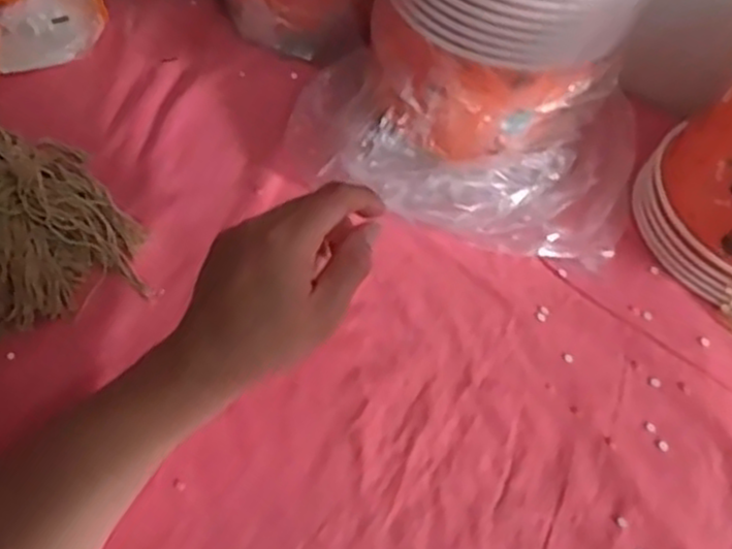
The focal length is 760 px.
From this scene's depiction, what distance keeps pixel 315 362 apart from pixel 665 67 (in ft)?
1.14

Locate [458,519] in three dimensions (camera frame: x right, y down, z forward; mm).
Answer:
(53, 149, 484)

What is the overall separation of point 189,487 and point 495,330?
0.774ft

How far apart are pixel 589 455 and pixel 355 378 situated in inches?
6.00

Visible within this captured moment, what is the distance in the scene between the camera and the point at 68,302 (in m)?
0.50

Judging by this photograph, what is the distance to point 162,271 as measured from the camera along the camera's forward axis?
53.4cm

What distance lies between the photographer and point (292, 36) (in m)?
0.63

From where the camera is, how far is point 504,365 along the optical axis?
543 mm

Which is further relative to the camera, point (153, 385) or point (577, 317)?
point (577, 317)

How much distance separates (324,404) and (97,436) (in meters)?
0.16

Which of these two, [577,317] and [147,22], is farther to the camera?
[147,22]

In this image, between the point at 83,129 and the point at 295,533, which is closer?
the point at 295,533

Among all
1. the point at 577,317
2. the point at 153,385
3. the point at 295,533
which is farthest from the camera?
the point at 577,317

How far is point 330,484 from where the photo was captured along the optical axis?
0.48 meters

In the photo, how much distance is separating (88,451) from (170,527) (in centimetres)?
8.3

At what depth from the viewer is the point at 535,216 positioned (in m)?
0.59

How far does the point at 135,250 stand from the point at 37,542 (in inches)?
8.82

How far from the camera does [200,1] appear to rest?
0.67 m

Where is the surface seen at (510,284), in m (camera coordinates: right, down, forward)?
(0.100, 0.007, 0.577)

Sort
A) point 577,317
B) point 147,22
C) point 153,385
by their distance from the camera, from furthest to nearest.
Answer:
point 147,22
point 577,317
point 153,385

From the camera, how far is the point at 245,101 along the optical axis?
626mm

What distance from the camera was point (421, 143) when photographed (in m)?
0.58

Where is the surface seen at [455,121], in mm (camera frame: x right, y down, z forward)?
(59, -106, 546)
